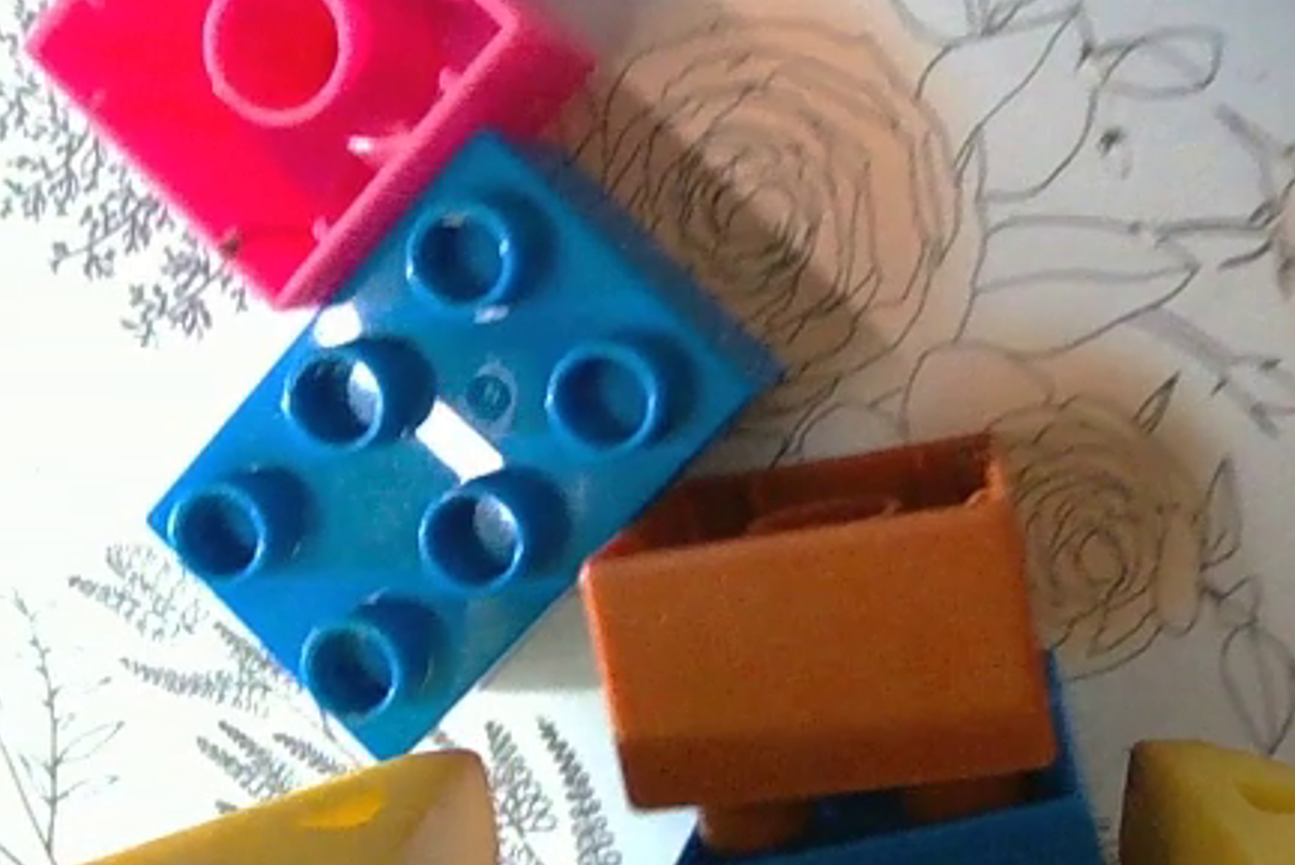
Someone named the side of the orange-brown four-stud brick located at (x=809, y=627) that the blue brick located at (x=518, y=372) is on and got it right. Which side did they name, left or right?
Left
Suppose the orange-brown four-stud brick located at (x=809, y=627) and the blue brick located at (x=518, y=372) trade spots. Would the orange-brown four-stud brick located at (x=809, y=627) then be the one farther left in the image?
Yes
